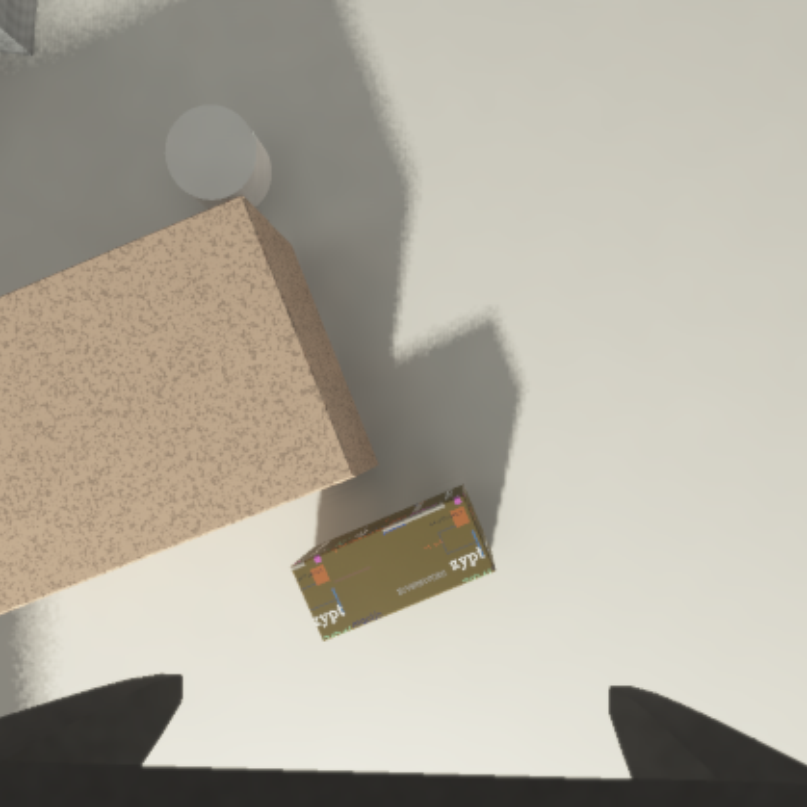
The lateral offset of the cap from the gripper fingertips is 9.7 cm to the left.
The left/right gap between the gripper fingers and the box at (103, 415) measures 12.7 cm to the left.
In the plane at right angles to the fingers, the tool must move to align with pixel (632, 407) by 10.2 cm to the right and 6.3 cm up.
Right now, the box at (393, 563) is 14.3 cm from the gripper tips.
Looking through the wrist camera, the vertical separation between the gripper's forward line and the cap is 17.8 cm up.
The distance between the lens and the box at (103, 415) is 23.8 cm.
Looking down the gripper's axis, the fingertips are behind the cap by 16.4 cm.
